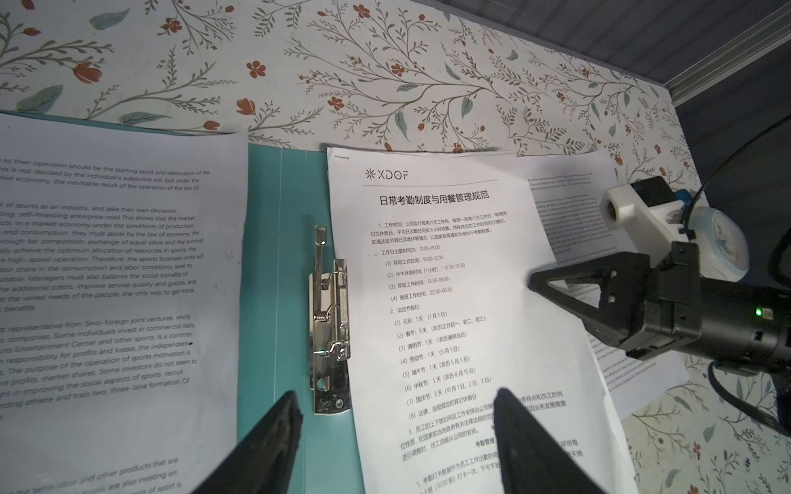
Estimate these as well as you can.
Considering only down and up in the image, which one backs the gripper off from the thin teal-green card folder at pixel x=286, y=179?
down
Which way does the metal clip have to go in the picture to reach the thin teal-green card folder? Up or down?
up
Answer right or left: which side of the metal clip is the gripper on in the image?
right
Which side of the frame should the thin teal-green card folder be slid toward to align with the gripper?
right
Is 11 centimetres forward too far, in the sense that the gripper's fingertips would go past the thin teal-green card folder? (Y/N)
N.
